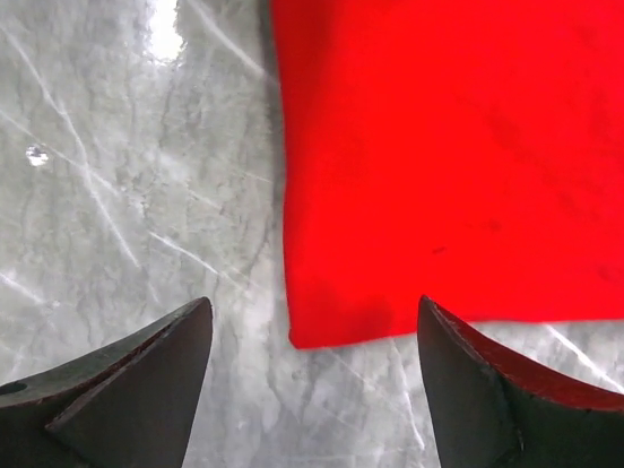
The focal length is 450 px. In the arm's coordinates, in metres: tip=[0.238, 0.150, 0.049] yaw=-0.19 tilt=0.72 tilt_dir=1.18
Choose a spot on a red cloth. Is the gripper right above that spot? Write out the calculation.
Red cloth: pixel (483, 135)
Where the gripper would land: (301, 284)
Error right in the picture ≈ 0.077 m
Error up in the picture ≈ 0.060 m
Picture right, in the arm's axes = (cos(yaw), sin(yaw)) = (cos(-0.19), sin(-0.19)) = (0.982, -0.189)
Picture up, in the arm's axes = (-sin(yaw), cos(yaw)) = (0.189, 0.982)
Move = error right · picture right + error up · picture up = 0.077 · (0.982, -0.189) + 0.060 · (0.189, 0.982) = (0.087, 0.044) m
Target = tip + move = (0.238, 0.150) + (0.087, 0.044) = (0.325, 0.194) m
Length of the move = √(0.087² + 0.044²) = 0.097 m
Lined up (within 0.02 m)? 0.097 ≥ 0.02, so no
